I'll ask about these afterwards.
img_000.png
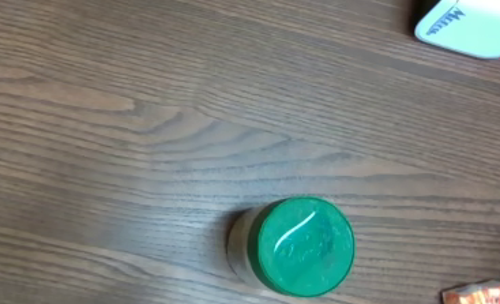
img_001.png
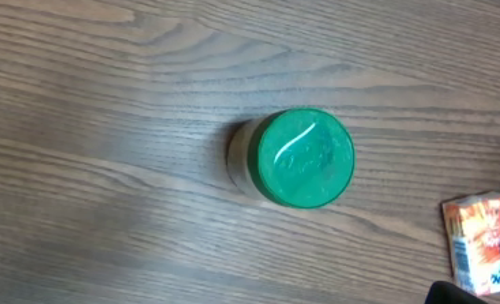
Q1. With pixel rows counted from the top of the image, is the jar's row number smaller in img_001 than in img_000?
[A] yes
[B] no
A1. A

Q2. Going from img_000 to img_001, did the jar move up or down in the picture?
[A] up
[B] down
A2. A

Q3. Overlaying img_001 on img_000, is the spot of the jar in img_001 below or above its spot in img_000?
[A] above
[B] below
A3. A

